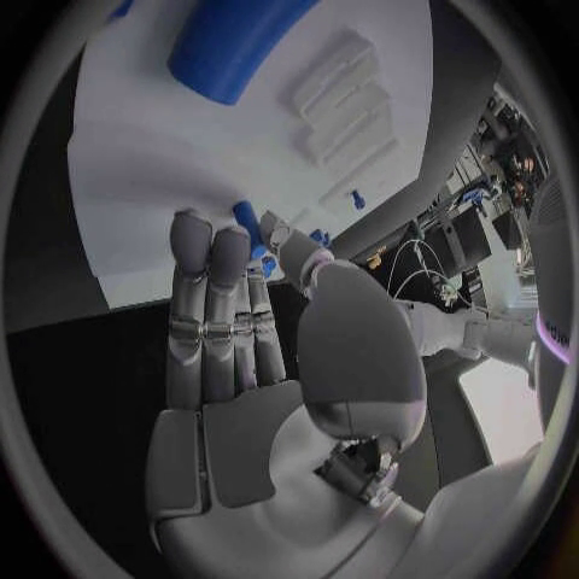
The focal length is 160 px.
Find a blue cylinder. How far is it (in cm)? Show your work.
Pixel: (244, 214)
Edge pixels: (240, 203), (261, 256)
Size in the image = sqrt((261 - 240)^2 + (256 - 203)^2) = 57 px
Physical size: about 4.4 cm
Distance = focal length * physical size / size in the image = 160 * 4.4 / 57 = 12.4 cm
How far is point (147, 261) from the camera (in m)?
0.130
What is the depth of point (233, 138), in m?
0.083
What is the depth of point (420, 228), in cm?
87.1
